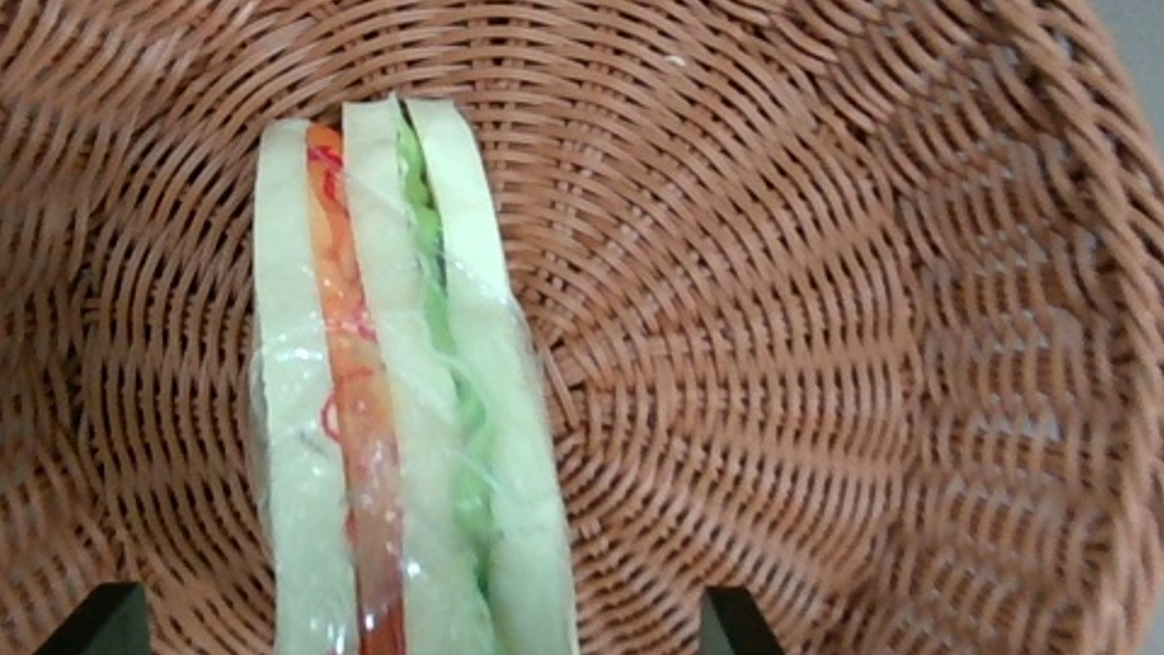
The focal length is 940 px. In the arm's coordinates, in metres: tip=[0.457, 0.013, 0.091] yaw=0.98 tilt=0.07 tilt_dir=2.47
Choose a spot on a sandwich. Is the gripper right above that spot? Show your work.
Sandwich: pixel (408, 530)
Spot straight below the gripper: (431, 602)
Error right in the image ≈ -0.002 m
Error up in the image ≈ 0.018 m
Image right, in the arm's axes = (cos(yaw), sin(yaw)) = (cos(0.98), sin(0.98)) = (0.557, 0.830)
Image up, in the arm's axes = (-sin(yaw), cos(yaw)) = (-0.830, 0.557)
Move = error right × image right + error up × image up = -0.002 × (0.557, 0.830) + 0.018 × (-0.830, 0.557) = (-0.016, 0.008) m
Goal = tip + move = (0.457, 0.013) + (-0.016, 0.008) = (0.441, 0.021) m
Distance to move = √((-0.016)² + 0.008²) = 0.018 m
Lined up (within 0.02 m)? 0.018 < 0.02, so yes
